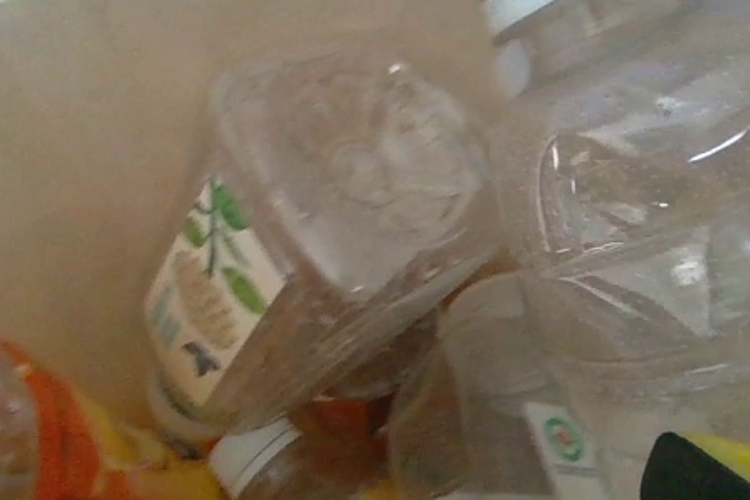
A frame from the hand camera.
To line up with the orange-label bottle located at column 29, row 490, does the gripper go right or left?

Left

Which is it in the photo: is the orange-label bottle located at column 29, row 490 up or down from the bin located at column 29, row 137?

Down

Right or left: which way would the bin located at column 29, row 137 need to move to be horizontally centred in the frame?

Right

Is a 0.04m forward movement of the gripper going to undershoot the bin located at column 29, row 137 with the fingertips? Yes or no?

Yes

